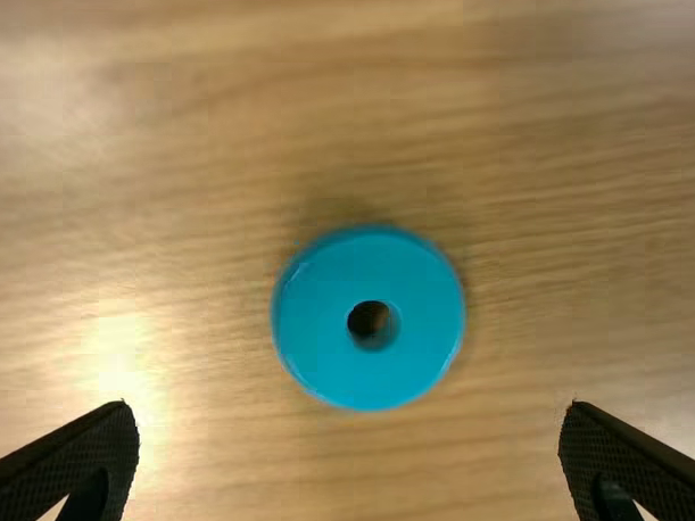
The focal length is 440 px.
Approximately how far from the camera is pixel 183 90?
0.144 m

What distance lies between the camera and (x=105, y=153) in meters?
0.144

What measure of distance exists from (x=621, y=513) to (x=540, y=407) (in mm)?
90

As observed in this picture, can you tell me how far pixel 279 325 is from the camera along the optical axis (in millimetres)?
135

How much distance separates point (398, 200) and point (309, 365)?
0.206 ft

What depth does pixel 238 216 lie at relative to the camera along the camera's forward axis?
0.490 ft

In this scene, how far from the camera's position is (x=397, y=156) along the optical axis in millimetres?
151

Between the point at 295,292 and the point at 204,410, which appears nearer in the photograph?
the point at 295,292

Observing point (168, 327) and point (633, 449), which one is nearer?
point (633, 449)

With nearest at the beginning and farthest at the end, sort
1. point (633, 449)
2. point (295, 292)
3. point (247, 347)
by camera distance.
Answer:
point (633, 449) → point (295, 292) → point (247, 347)

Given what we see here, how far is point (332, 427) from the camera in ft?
0.525

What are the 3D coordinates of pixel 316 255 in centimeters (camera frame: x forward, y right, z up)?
(13.4, -0.9, 0.2)

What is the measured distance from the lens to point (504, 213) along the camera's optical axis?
0.156 m

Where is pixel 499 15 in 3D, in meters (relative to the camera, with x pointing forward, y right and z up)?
(0.148, 0.051, 0.082)

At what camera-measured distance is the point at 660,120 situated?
0.155 metres

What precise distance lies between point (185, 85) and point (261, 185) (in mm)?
40

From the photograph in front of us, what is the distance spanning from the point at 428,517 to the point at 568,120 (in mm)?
155

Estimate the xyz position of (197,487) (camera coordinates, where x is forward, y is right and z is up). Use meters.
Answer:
(0.159, -0.055, -0.083)

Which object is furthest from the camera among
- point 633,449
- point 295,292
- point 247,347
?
point 247,347

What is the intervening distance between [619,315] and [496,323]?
1.86 inches

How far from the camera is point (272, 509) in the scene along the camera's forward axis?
162 millimetres
